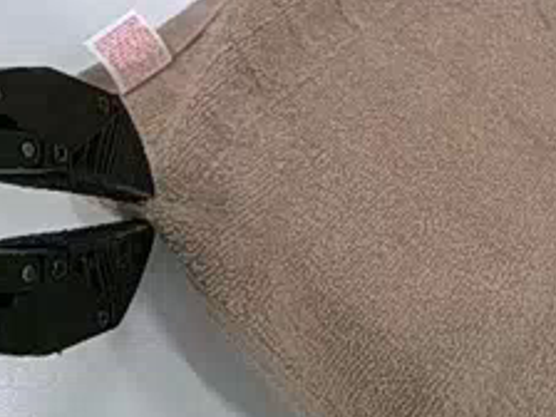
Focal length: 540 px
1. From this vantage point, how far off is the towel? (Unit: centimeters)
24.0
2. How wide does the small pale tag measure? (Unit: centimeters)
2.7
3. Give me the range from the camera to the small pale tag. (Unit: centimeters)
24.0
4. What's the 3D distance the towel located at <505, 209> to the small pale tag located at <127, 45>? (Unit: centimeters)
18.4
